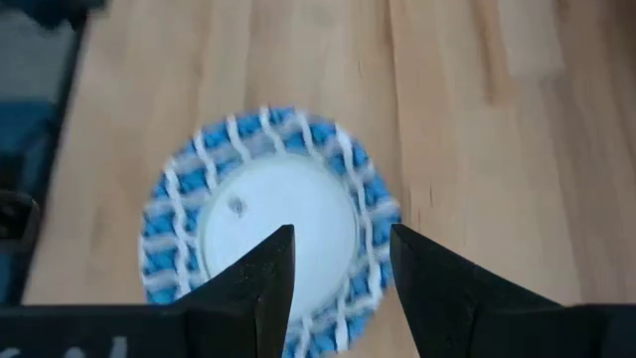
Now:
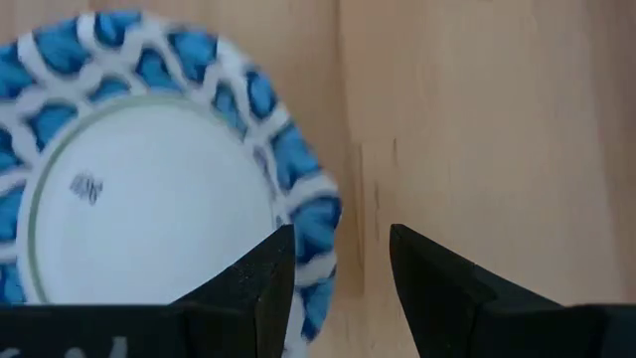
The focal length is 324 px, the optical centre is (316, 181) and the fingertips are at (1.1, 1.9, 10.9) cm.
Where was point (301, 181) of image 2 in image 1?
[378, 203]
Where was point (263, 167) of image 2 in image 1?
[354, 199]
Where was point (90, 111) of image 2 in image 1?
[250, 163]
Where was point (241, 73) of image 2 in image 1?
[348, 142]
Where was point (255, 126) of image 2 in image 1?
[354, 175]
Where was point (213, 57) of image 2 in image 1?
[333, 132]
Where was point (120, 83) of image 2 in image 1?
[272, 147]
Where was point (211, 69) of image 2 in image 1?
[329, 138]
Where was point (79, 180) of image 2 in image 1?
[234, 202]
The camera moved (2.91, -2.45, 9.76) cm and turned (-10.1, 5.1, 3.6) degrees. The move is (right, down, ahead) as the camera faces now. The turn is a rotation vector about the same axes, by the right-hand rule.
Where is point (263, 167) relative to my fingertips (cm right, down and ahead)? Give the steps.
In image 1: (354, 199)
Lens distortion: small
With the camera's turn undone = (354, 199) rotated by (10.1, -5.1, -3.6) degrees = (324, 140)
Parallax in x = 324 - 263 = 61 px
Pixels from centre = 324 - 316 = 8 px
Depth = (focal length * move right - pixels from centre * move ahead) / parallax = (324 * 2.91 - 8 * 9.76) / 61 = (942.84 - 78.08) / 61 = 864.76 / 61 = 14.2 cm
Right of the camera = (x - centre x) * depth / focal length = (263 - 316) * 14.2 / 324 = -2.3 cm
Down from the camera = (y - centre y) * depth / focal length = (167 - 181) * 14.2 / 324 = -0.6 cm
Offset = (right, down, depth) - fingertips = (-2.3, -0.6, 14.2) - (1.1, 1.9, 10.9) = (-3.4, -2.5, 3.3) cm
Between the fingers? no
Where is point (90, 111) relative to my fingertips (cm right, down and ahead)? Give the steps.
In image 1: (250, 163)
Lens distortion: small
With the camera's turn undone = (250, 163) rotated by (10.1, -5.1, -3.6) degrees = (214, 109)
Parallax in x = 214 - 90 = 124 px
Pixels from centre = 214 - 316 = -102 px
Depth = (focal length * move right - pixels from centre * move ahead) / parallax = (324 * 2.91 - (-102) * 9.76) / 124 = (942.84 - (-995.52)) / 124 = 1938.36 / 124 = 15.6 cm
Right of the camera = (x - centre x) * depth / focal length = (90 - 316) * 15.6 / 324 = -10.9 cm
Down from the camera = (y - centre y) * depth / focal length = (111 - 181) * 15.6 / 324 = -3.4 cm
Offset = (right, down, depth) - fingertips = (-10.9, -3.4, 15.6) - (1.1, 1.9, 10.9) = (-12.0, -5.3, 4.7) cm
Between the fingers? no
